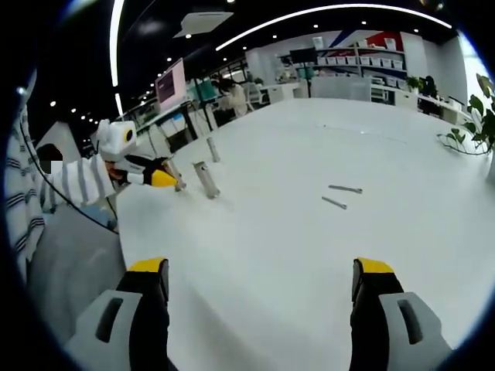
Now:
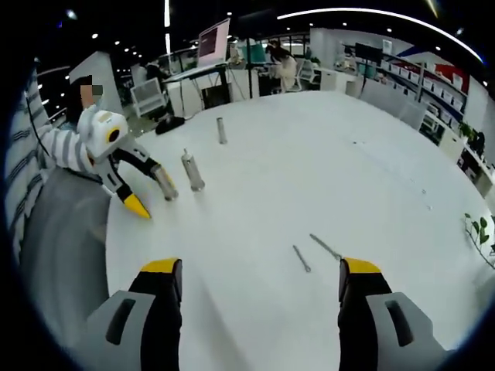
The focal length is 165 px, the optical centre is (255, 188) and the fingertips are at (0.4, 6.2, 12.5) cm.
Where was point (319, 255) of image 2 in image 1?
[345, 195]
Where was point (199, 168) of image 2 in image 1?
[212, 176]
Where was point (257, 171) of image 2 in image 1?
[259, 168]
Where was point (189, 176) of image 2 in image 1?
[204, 184]
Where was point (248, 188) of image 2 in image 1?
[260, 180]
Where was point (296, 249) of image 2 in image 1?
[326, 198]
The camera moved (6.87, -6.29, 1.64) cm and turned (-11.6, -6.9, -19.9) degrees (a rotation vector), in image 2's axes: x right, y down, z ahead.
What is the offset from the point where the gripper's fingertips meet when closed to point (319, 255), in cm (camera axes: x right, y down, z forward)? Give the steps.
Same point in image 1: (345, 195)
Lens distortion: large, but it mostly cancels out here
With the camera's turn undone = (345, 195) rotated by (11.6, 6.9, 19.9) degrees = (369, 197)
Parallax in y = 197 - 255 = -58 px
Pixels from centre = 197 - 188 = 9 px
Depth = (focal length · move down - pixels from centre · move ahead) / parallax = (165 · (-6.29) - 9 · 1.64) / (-58) = (-1037.85 - 14.76) / (-58) = -1052.61 / (-58) = 18.1 cm
Right of the camera ≈ 7.9 cm
Down from the camera ≈ 8.3 cm
Offset = (right, down, depth) - fingertips = (7.9, 8.3, 18.1) - (0.4, 6.2, 12.5) = (7.5, 2.1, 5.6) cm
Between the fingers? no
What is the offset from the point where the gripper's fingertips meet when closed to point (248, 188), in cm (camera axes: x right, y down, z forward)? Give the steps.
Same point in image 1: (260, 180)
Lens distortion: small
With the camera's turn undone = (260, 180) rotated by (11.6, 6.9, 19.9) degrees = (289, 152)
Parallax in x = 289 - 248 = 41 px
Pixels from centre = 289 - 255 = 34 px
Depth = (focal length · move right - pixels from centre · move ahead) / parallax = (165 · 6.87 - 34 · 1.64) / 41 = (1133.55 - 55.76) / 41 = 1077.79 / 41 = 26.3 cm
Right of the camera = (x - centre x) · depth / focal length = (248 - 255) · 26.3 / 165 = -1.1 cm
Down from the camera = (y - centre y) · depth / focal length = (188 - 188) · 26.3 / 165 = 0.0 cm
Offset = (right, down, depth) - fingertips = (-1.1, 0.0, 26.3) - (0.4, 6.2, 12.5) = (-1.5, -6.2, 13.8) cm
Between the fingers? no
